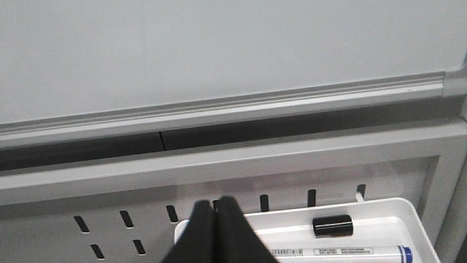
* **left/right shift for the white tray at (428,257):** Right 15.5 centimetres.
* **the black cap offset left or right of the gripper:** Right 9.7 centimetres.
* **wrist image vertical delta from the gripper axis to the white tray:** Down 12.2 centimetres.
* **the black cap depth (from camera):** 32.0 centimetres.
